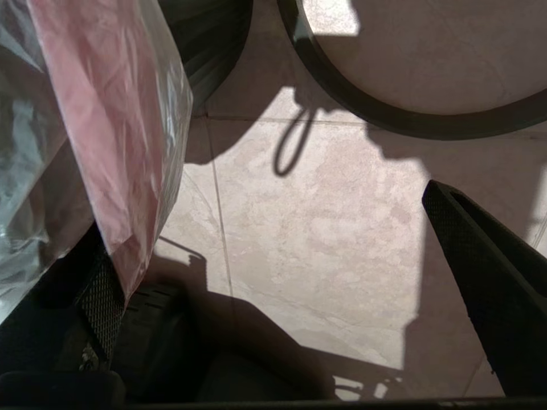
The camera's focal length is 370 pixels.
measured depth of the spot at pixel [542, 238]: 13.3 in
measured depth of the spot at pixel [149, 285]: 18.5 in
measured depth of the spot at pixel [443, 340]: 17.3 in
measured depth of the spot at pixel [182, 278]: 19.3 in
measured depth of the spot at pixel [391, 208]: 14.1 in
